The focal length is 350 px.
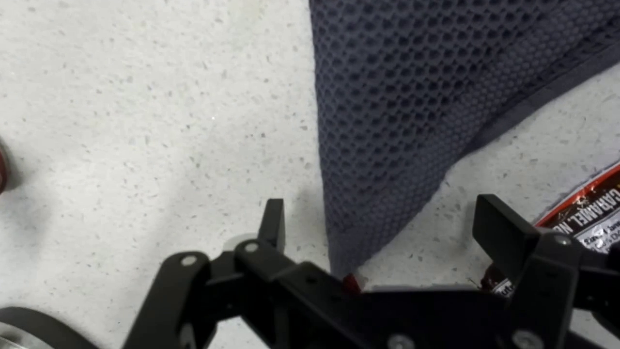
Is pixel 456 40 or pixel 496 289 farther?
pixel 496 289

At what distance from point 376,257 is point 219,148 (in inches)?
3.98

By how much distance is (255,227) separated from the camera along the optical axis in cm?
19.6

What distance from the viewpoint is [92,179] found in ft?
0.67

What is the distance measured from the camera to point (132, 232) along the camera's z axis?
214 millimetres

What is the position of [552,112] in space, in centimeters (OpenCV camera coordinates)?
(9.9, -2.4, 14.7)

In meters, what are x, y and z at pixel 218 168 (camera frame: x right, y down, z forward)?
(-0.050, -0.001, 0.186)

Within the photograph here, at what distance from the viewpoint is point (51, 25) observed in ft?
0.56

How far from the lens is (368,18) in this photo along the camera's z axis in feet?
0.43

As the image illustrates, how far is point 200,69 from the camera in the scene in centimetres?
16.6

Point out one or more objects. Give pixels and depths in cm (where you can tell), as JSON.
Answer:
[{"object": "shiny wrapped bar", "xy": [598, 211], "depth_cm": 14.3}, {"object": "dark cloth", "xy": [387, 111]}, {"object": "desk", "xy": [193, 111], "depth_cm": 17.5}]

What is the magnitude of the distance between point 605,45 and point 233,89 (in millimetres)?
151

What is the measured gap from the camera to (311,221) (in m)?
0.19

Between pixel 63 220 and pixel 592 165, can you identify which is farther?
pixel 63 220

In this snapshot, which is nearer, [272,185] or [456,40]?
[456,40]

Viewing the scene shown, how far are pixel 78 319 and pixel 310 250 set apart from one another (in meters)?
0.19

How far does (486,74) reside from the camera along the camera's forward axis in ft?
0.45

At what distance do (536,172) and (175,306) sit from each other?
155 mm
